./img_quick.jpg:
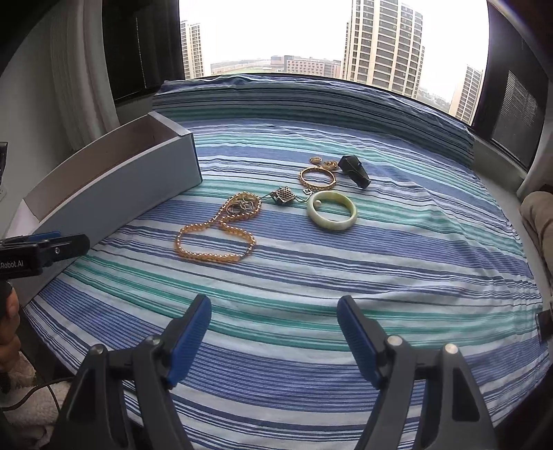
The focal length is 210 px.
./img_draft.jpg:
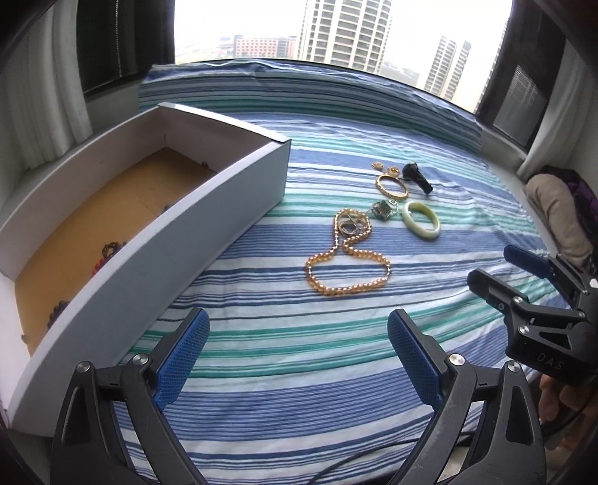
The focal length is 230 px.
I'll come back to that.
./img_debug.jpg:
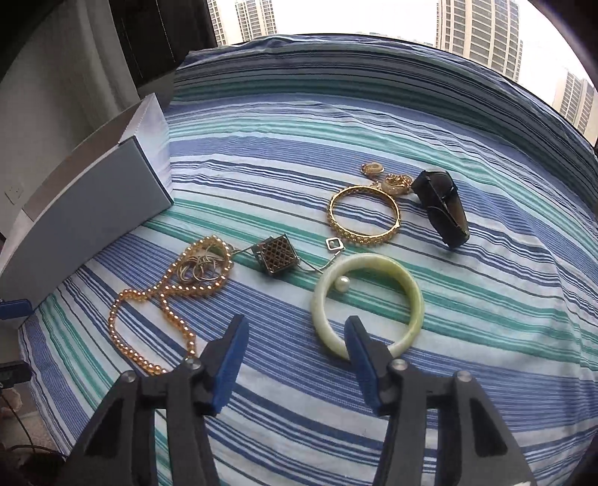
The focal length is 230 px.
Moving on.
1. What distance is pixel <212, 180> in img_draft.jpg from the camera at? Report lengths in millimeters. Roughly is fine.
200mm.
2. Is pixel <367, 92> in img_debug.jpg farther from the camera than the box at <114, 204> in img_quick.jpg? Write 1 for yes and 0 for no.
1
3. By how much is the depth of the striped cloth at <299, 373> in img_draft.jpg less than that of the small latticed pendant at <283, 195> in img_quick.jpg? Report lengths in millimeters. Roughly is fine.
124mm.
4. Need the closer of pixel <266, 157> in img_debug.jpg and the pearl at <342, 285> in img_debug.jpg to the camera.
The pearl at <342, 285> in img_debug.jpg.
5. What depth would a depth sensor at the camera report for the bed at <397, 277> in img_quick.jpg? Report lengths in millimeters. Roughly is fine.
239mm.
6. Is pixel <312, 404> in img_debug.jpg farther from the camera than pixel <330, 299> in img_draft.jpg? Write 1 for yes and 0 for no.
0
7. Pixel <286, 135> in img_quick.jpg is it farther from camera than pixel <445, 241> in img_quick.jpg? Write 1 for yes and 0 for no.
1
